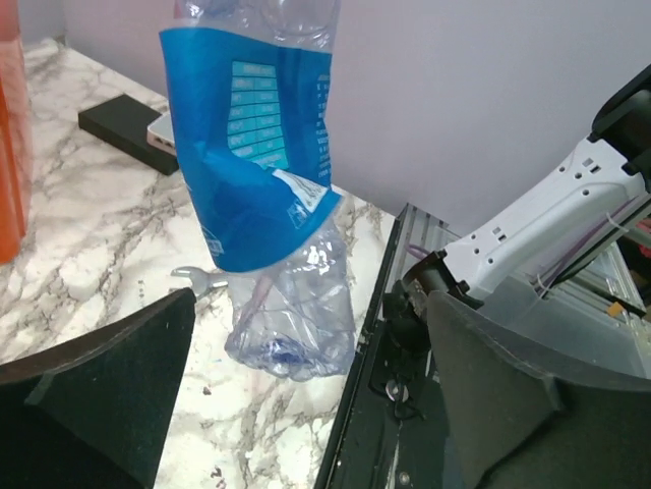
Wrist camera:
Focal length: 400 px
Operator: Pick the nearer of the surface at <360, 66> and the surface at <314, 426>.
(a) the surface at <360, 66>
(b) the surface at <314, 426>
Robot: (b)
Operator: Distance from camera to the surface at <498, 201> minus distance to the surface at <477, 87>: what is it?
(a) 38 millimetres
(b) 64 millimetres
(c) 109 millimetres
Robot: (c)
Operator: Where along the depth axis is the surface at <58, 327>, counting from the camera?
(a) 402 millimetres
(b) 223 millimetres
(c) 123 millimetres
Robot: (a)
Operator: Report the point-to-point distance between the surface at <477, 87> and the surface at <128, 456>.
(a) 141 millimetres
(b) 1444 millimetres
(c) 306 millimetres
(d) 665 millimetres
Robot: (d)
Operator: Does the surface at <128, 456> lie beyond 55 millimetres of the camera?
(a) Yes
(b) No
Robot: (a)
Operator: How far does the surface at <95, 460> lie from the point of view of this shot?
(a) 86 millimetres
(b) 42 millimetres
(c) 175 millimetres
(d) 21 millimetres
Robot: (a)
